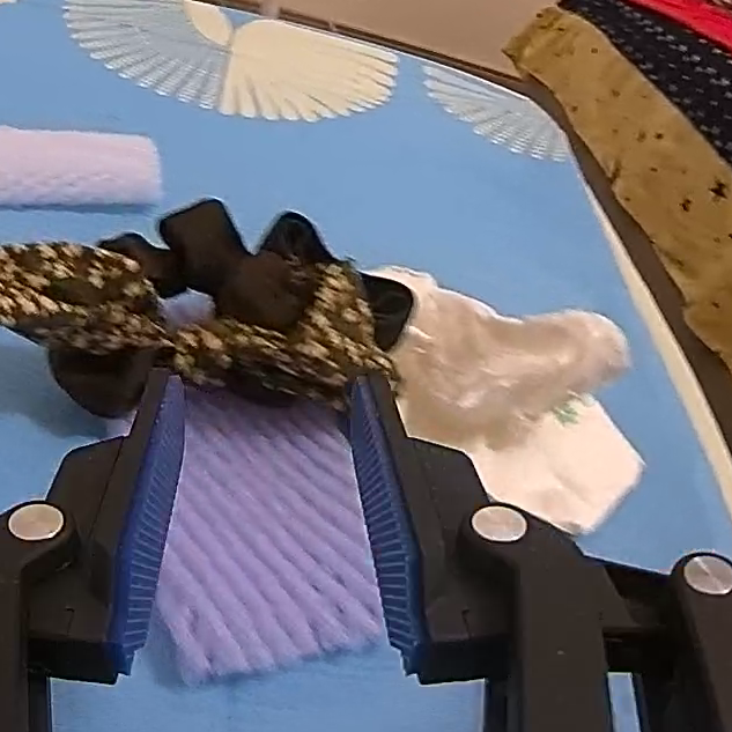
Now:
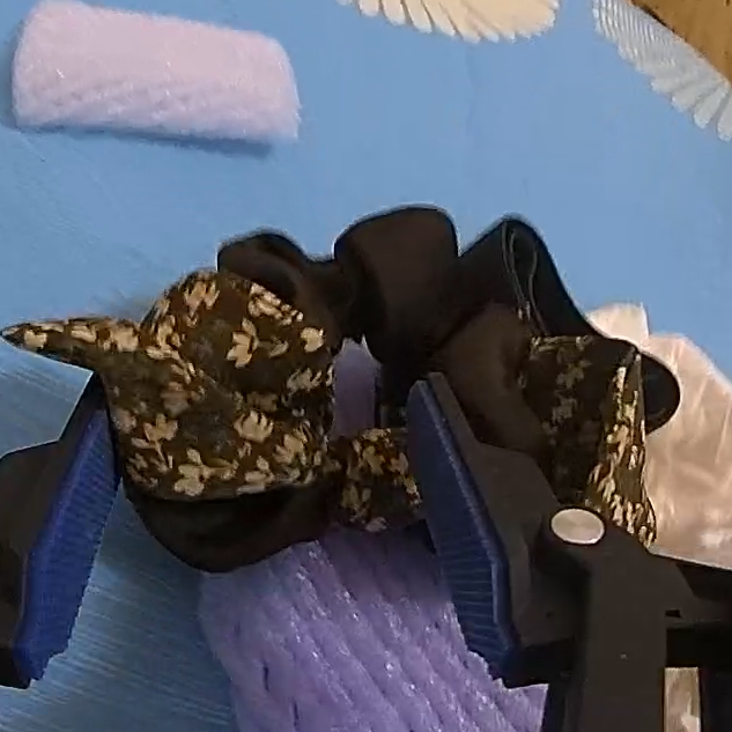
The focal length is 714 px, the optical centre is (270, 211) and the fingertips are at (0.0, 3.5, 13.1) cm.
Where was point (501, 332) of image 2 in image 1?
[266, 265]
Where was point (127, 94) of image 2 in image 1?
[48, 179]
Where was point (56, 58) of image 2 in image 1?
out of view
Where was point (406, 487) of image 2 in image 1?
[220, 375]
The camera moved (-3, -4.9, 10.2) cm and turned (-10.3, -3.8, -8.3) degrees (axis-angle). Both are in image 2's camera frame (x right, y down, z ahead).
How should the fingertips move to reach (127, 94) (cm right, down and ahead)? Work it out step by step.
In image 1: (48, 179)
Lens distortion: small
Corrected for the turn = (48, 179) rotated by (10.3, 3.8, 8.3) degrees = (110, 21)
Shift in y = 21 - 94 = -73 px
Pixels from centre = 21 - 211 = -190 px
Depth = (focal length × move down - pixels from centre × move ahead) / shift = (714 × (-4.9) - (-190) × 10.2) / (-73) = (-3498.6 - (-1938)) / (-73) = -1560.6 / (-73) = 21.4 cm
Right of the camera = (x - centre x) × depth / focal length = (127 - 270) × 21.4 / 714 = -4.3 cm
Down from the camera = (y - centre y) × depth / focal length = (94 - 211) × 21.4 / 714 = -3.5 cm
From the fingertips = (right, down, depth) - fingertips = (-4.3, -3.5, 21.4) - (0.0, 3.5, 13.1) = (-4.3, -7.0, 8.3) cm
Between the fingers? no
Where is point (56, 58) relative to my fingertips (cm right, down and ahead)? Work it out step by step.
In image 1: out of view, so can't triangulate
Estimated depth ≈ 20.5 cm
Right of the camera ≈ -6.5 cm
Down from the camera ≈ -4.6 cm
From the fingertips = (right, down, depth) - fingertips = (-6.5, -4.6, 20.5) - (0.0, 3.5, 13.1) = (-6.5, -8.1, 7.4) cm
Between the fingers? no
